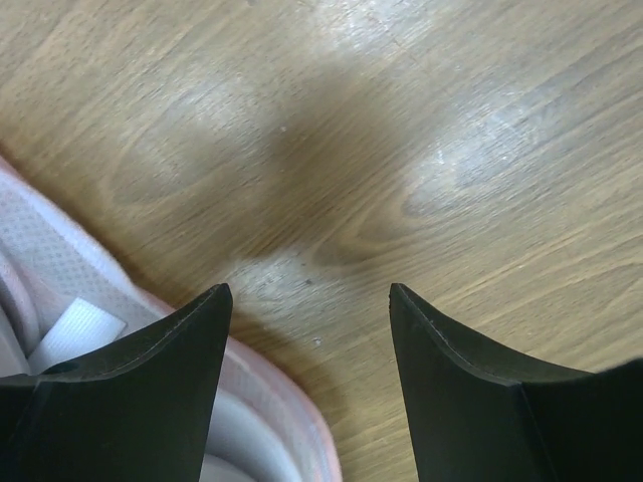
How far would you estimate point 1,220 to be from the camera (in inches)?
5.91

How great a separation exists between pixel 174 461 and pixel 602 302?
6.95 inches

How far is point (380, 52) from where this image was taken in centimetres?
13.6

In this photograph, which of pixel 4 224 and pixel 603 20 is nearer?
pixel 603 20

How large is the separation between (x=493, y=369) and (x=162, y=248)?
139 millimetres

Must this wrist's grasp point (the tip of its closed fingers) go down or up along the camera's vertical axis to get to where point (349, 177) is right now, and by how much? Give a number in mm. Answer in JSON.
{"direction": "up", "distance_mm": 45}

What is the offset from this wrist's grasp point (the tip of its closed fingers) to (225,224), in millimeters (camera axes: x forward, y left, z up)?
(13, 34, 27)

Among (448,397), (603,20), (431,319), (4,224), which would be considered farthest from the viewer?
(4,224)

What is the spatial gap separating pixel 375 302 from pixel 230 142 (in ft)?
0.294

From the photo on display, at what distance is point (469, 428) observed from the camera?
0.225 ft

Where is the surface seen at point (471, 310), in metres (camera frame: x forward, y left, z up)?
(0.173, -0.065, -0.030)

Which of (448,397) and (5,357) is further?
(5,357)

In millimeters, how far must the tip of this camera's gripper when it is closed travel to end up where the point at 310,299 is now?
25

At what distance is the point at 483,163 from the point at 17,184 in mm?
177

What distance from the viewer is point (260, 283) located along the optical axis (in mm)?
171

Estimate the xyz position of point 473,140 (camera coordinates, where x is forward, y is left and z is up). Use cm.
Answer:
(14.6, -5.6, 3.8)

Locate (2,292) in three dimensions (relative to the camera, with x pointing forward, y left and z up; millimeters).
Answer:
(157, 129, -20)

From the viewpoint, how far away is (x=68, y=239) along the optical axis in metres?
0.154

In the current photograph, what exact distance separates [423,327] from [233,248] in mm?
93

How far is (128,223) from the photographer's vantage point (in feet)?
0.534

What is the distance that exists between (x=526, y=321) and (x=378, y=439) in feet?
0.315

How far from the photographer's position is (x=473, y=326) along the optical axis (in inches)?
6.94

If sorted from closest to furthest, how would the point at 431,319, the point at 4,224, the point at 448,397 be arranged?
1. the point at 448,397
2. the point at 431,319
3. the point at 4,224

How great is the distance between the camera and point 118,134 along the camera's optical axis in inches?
5.87

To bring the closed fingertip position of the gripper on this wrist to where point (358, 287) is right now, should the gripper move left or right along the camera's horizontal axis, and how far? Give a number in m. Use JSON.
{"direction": "right", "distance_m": 0.021}

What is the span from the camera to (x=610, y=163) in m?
0.147

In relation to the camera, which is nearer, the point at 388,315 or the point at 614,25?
the point at 614,25
